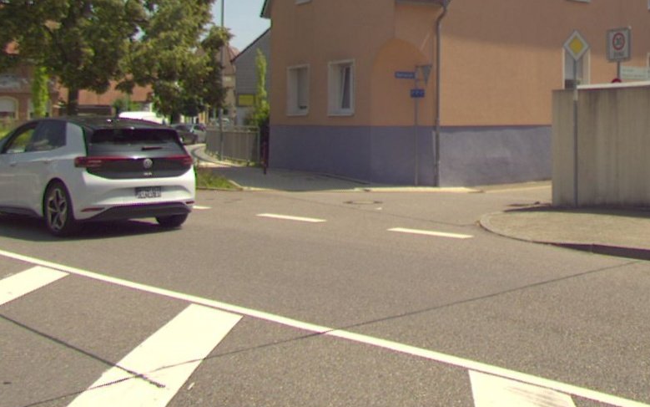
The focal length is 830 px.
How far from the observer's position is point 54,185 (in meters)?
11.4

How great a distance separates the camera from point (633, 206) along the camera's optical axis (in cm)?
1288

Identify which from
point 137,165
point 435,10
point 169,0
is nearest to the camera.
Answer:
point 137,165

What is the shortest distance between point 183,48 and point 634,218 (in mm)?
14224

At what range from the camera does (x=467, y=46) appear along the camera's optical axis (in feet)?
69.9

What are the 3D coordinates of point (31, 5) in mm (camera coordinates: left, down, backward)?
(7077, -4758, -21446)

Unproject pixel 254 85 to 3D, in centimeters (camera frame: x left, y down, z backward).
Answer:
(554, -931, -6902)

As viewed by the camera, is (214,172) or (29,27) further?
(29,27)

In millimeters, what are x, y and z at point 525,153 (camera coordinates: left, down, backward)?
(-5522, -1285, -22469)

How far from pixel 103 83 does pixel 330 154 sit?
19.9 ft

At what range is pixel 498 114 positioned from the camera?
21934mm

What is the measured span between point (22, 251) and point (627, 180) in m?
8.70

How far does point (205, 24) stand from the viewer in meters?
23.4

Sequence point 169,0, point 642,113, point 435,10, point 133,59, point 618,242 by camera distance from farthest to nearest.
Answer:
point 169,0, point 133,59, point 435,10, point 642,113, point 618,242

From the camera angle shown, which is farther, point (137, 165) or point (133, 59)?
point (133, 59)

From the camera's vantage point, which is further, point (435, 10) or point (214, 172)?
point (435, 10)

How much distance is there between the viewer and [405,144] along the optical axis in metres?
21.2

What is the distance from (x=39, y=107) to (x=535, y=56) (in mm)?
47697

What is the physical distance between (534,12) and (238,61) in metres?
48.6

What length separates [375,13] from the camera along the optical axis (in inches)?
822

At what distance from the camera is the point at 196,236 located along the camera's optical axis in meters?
11.8

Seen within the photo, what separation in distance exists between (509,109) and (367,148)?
159 inches

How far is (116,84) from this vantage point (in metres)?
23.3
